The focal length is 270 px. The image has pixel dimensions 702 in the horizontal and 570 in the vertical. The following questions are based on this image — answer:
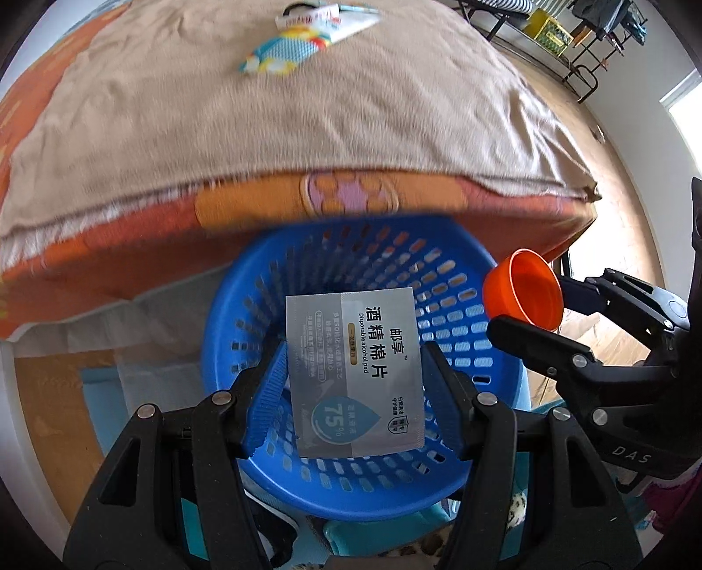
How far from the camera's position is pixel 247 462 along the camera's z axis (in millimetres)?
130

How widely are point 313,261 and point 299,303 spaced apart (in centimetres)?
15.8

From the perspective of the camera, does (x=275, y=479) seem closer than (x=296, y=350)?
No

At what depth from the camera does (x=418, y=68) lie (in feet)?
0.59

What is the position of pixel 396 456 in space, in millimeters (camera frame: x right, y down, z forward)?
(45, 180, 225)

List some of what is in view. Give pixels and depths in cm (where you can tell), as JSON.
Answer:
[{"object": "grey alcohol pad sachet", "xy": [353, 373], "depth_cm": 10.9}, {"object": "blue basket", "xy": [246, 289], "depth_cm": 17.9}, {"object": "colourful wrapper", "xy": [285, 55], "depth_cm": 12.6}, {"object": "white tube", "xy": [324, 17]}]

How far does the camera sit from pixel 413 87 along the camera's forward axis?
0.550 feet

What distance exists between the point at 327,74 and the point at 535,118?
0.818ft

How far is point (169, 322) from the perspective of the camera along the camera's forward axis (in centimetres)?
35.2

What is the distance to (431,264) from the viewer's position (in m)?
0.26

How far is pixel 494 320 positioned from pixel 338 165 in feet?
0.37

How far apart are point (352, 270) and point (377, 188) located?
0.624 feet

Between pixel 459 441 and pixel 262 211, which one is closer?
pixel 459 441

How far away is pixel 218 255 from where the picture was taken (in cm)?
17.9

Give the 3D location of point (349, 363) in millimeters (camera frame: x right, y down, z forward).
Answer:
(-1, 36, 110)

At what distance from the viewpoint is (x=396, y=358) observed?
11.1cm

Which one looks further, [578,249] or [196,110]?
[578,249]

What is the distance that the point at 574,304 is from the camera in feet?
0.39
